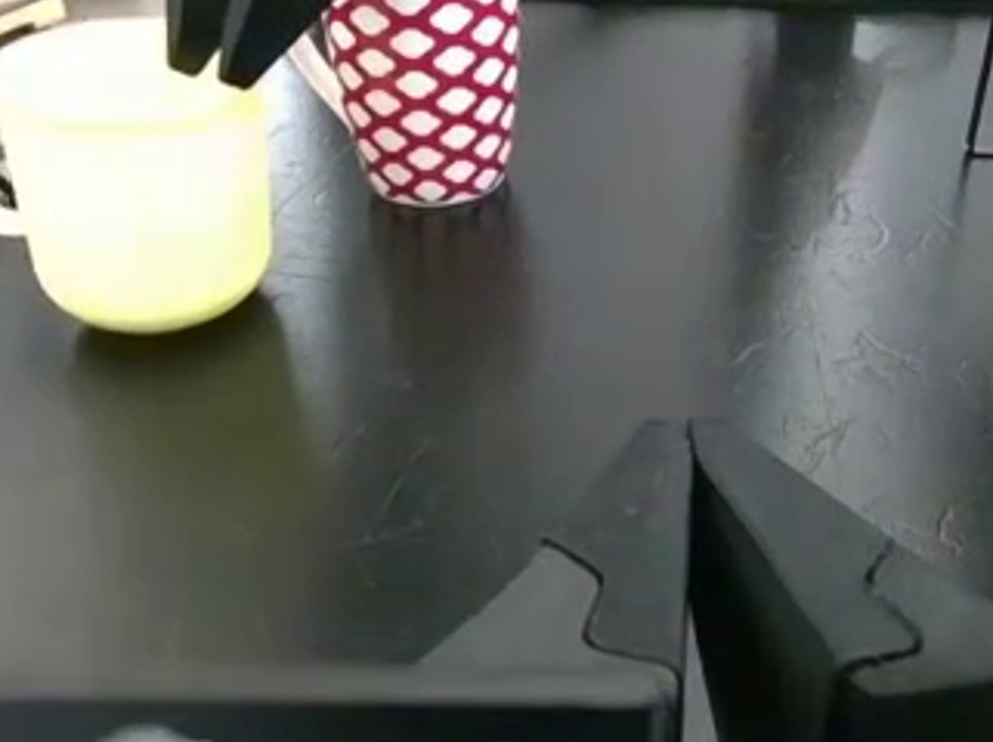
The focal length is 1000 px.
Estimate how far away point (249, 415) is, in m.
0.33
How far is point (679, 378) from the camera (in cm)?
34.3
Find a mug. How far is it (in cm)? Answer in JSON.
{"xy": [134, 140], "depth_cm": 32.1}
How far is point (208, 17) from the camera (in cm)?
33.8
